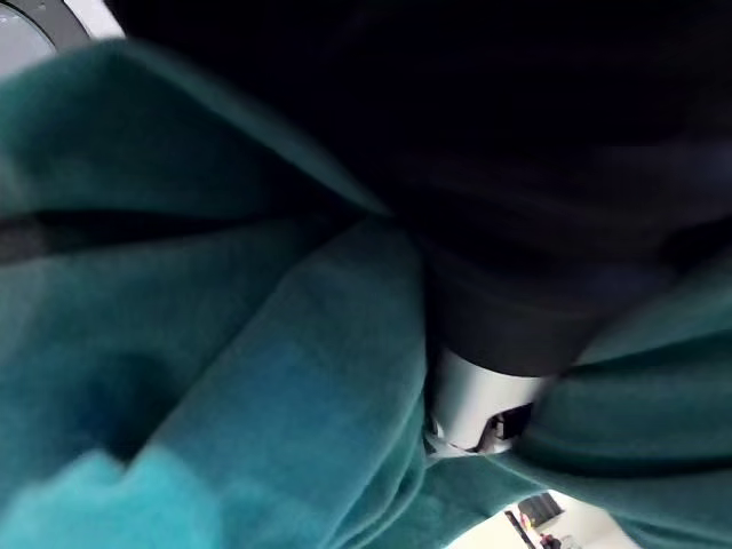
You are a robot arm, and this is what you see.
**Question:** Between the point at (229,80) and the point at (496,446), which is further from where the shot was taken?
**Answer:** The point at (496,446).

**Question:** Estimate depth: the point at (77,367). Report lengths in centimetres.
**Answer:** 6.4 centimetres.

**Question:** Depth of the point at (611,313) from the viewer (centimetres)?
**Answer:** 6.2 centimetres.

